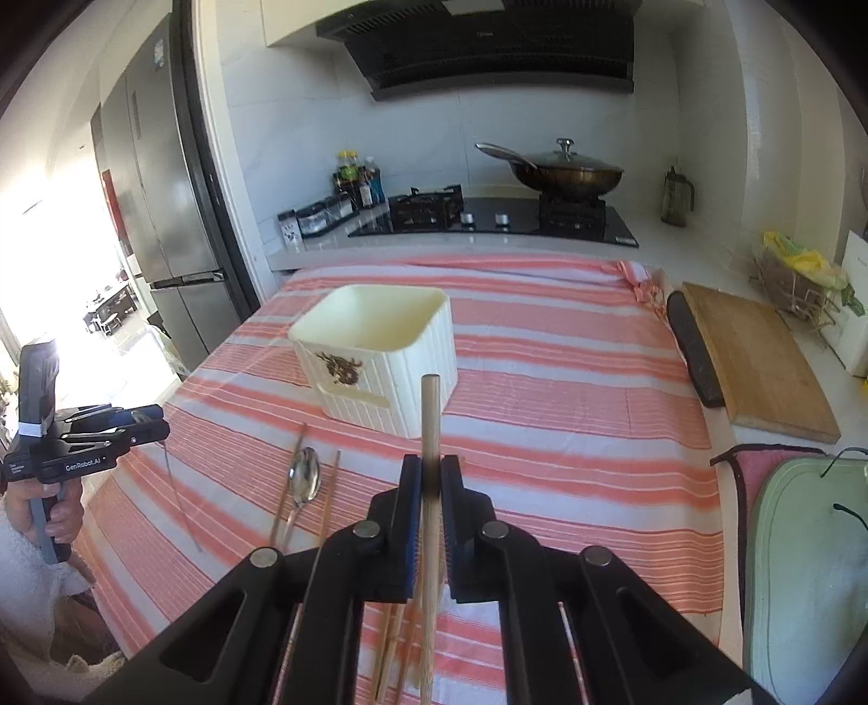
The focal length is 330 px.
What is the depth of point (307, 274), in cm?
81.0
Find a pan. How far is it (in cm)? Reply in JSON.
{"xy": [565, 174], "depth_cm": 63.9}
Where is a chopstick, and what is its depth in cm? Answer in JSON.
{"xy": [275, 527], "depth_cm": 30.2}
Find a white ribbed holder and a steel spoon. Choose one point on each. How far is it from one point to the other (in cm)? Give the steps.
White ribbed holder: at (357, 385), depth ≈ 34.5 cm
Steel spoon: at (302, 475), depth ≈ 33.4 cm
Difference in the image plane ≈ 11.7 cm
Depth difference = 34.5 − 33.4 = 1.1 cm
Distance = √(difference in the image plane² + depth difference²) = √(11.7² + 1.1²) = 11.8 cm
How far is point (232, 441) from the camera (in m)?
0.41
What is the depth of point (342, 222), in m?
1.03
